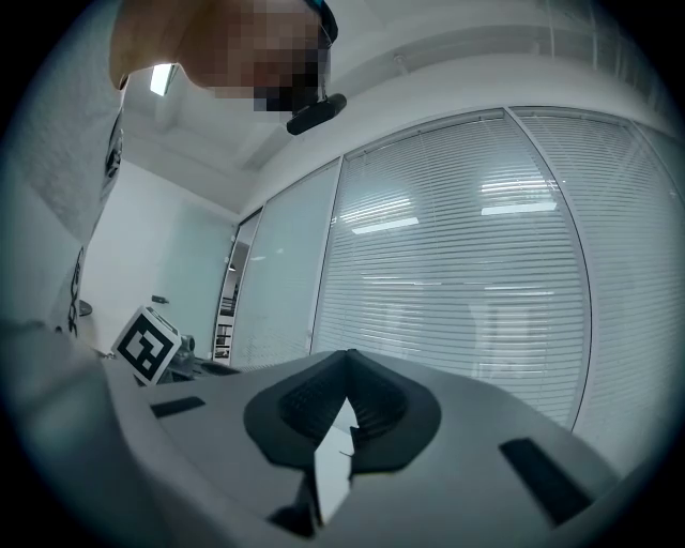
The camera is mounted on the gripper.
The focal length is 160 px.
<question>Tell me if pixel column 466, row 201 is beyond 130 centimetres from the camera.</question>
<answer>No.</answer>
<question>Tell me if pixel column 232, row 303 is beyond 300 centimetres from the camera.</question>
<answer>No.</answer>
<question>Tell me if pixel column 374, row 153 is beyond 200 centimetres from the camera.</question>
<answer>No.</answer>
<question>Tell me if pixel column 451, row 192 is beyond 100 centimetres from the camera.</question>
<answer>No.</answer>
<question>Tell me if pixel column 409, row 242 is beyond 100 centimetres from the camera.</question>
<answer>No.</answer>
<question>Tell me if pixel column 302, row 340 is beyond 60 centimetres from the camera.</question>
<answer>Yes.</answer>
